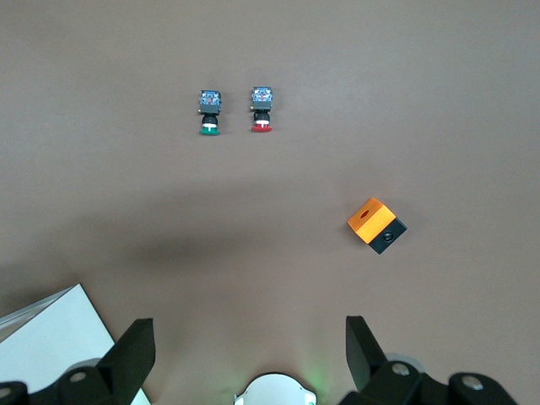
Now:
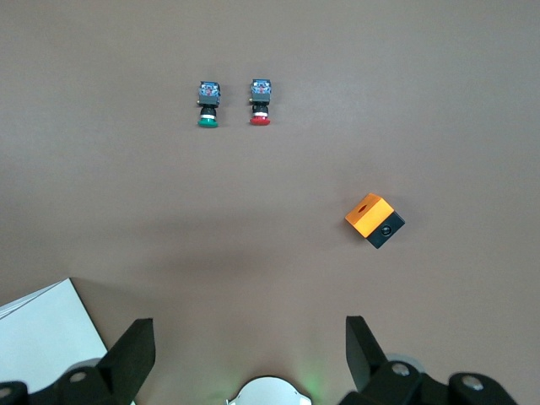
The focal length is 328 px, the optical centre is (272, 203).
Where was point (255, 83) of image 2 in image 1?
[256, 91]
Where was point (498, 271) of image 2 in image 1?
[499, 271]
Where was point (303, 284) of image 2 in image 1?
[306, 286]
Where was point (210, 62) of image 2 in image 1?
[210, 69]
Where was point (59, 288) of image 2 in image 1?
[71, 294]
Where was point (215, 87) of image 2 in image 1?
[216, 95]
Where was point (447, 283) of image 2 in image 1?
[448, 283]
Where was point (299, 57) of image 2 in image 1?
[300, 62]
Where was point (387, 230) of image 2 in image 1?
[389, 236]
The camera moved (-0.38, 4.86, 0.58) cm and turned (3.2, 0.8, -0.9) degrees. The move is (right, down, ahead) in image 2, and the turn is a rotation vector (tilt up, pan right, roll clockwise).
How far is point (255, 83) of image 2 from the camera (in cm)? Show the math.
Same point in image 1: (256, 91)
Lens distortion: small
Without the rotation = (256, 91) rotated by (-3.2, -0.8, 0.9) degrees = (253, 111)
Parallax in y = 111 - 83 = 28 px
Pixels from centre = 111 - 203 = -92 px
Depth = (focal length × move down - pixels from centre × move ahead) / parallax = (328 × 4.86 - (-92) × 0.58) / 28 = (1594.08 - (-53.36)) / 28 = 1647.44 / 28 = 58.8 cm
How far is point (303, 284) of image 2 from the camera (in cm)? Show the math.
Same point in image 1: (306, 286)
Lens distortion: small
Without the rotation = (306, 286) rotated by (-3.2, -0.8, 0.9) degrees = (300, 306)
Parallax in y = 306 - 284 = 22 px
Pixels from centre = 306 - 203 = 103 px
Depth = (focal length × move down - pixels from centre × move ahead) / parallax = (328 × 4.86 - 103 × 0.58) / 22 = (1594.08 - 59.74) / 22 = 1534.34 / 22 = 69.7 cm
